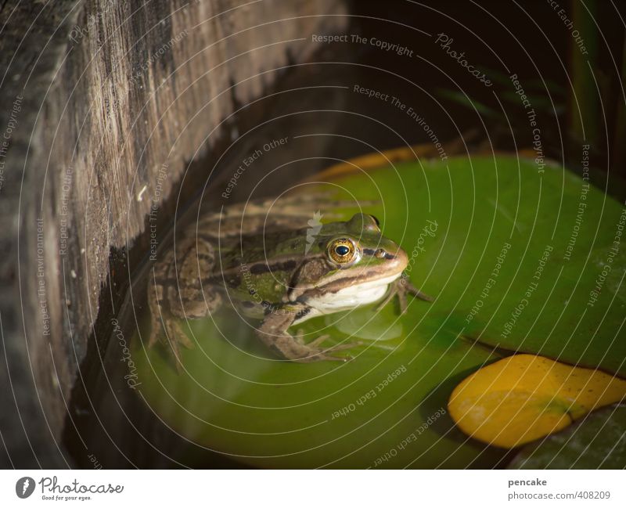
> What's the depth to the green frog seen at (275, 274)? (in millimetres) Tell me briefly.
193 millimetres from the camera.
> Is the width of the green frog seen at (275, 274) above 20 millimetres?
yep
